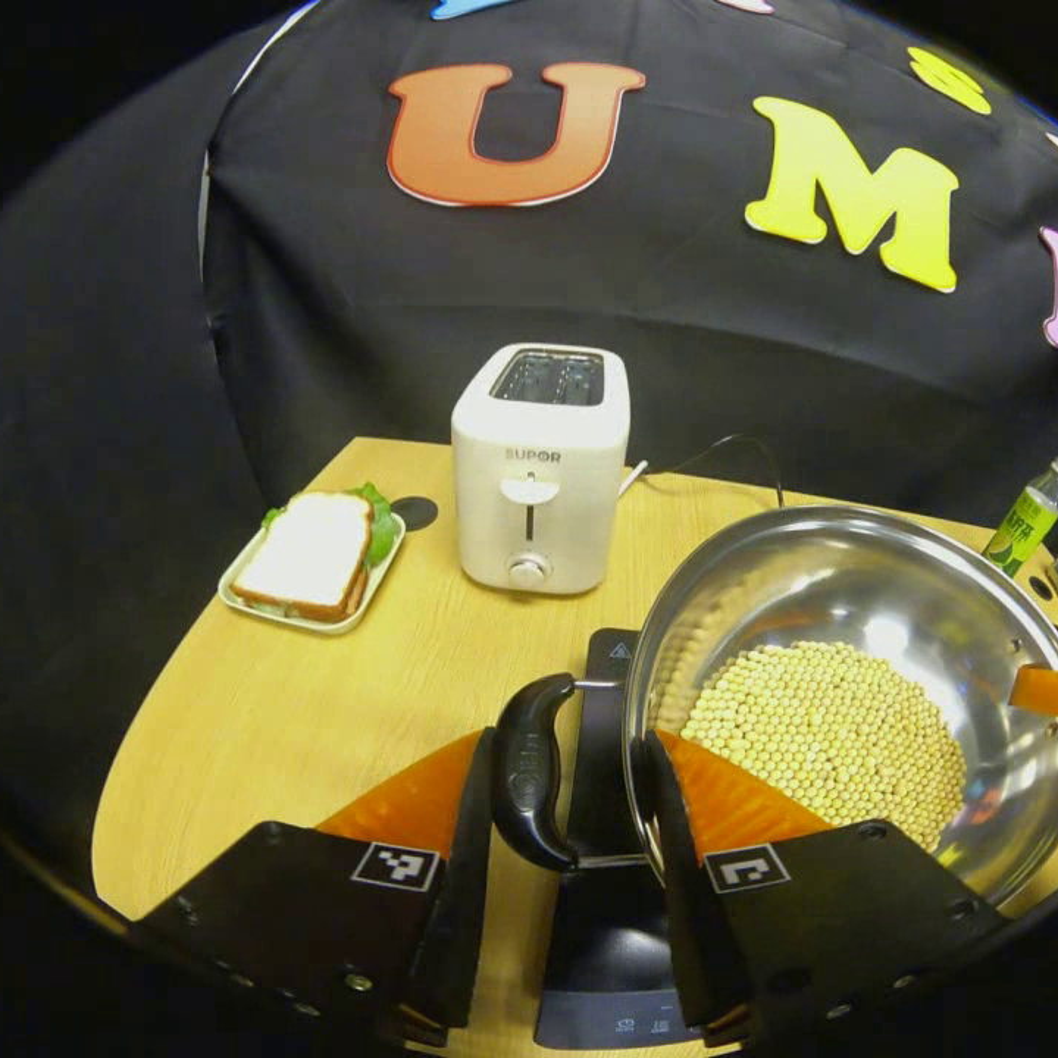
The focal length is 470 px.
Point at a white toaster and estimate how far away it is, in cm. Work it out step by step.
Pixel: (541, 413)
Edges: (455, 459), (621, 476)
Size in pixels = sqrt((621 - 455)^2 + (476 - 459)^2) = 167 px
Actual size: about 10.6 cm
Depth = focal length * actual size / size in pixels = 470 * 10.6 / 167 = 29.8 cm
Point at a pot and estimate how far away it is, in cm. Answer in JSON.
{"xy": [829, 575], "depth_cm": 23.0}
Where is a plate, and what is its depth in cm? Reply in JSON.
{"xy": [247, 607], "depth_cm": 28.5}
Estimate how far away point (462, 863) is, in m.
0.069
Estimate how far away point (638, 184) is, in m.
0.397
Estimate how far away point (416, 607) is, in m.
0.333
